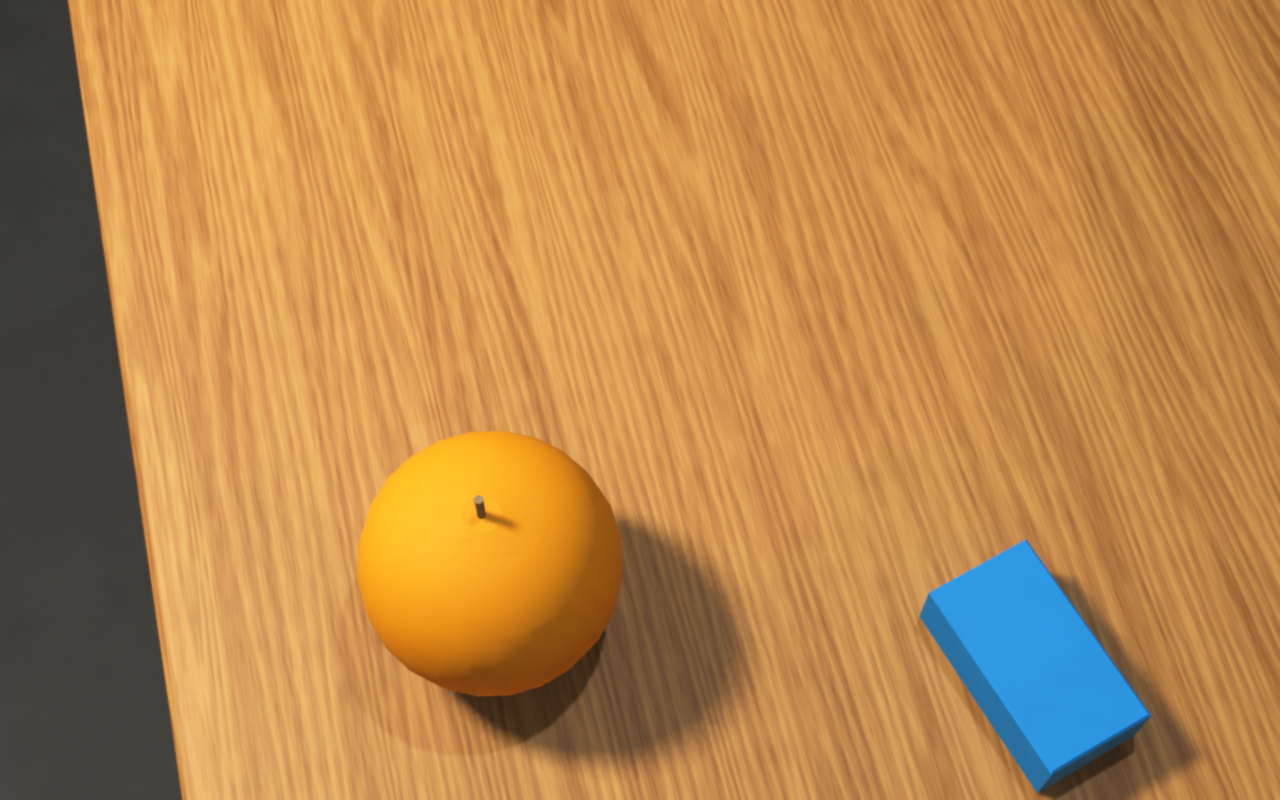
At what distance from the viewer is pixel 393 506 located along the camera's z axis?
49.1 centimetres

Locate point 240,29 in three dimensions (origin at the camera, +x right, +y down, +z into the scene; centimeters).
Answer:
(-14.2, -13.2, 64.1)

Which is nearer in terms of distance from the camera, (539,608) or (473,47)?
(539,608)

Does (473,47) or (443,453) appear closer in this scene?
(443,453)

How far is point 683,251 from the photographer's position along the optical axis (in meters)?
0.60

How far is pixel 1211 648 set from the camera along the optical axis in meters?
0.54

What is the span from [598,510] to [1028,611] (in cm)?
12.9

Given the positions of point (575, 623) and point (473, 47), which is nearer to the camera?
point (575, 623)

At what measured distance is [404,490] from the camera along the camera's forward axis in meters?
0.49

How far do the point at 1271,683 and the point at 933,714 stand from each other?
101 mm

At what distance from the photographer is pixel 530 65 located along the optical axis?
0.63 metres

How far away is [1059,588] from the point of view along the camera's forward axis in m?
0.52

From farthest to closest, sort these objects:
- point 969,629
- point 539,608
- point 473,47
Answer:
point 473,47 > point 969,629 > point 539,608

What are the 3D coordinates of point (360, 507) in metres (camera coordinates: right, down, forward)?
(-0.086, 0.033, 0.558)

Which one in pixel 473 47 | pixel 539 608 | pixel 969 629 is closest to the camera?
pixel 539 608

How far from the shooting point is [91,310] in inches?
53.04

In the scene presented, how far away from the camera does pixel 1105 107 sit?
0.63m

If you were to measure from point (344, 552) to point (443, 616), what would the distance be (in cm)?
8.2

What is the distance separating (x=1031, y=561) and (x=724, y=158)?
179 millimetres

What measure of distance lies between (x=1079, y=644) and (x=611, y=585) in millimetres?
136

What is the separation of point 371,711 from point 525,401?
0.361 feet

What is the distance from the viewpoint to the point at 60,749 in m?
1.20

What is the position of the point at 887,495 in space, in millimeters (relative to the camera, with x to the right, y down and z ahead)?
(77, 30, 560)
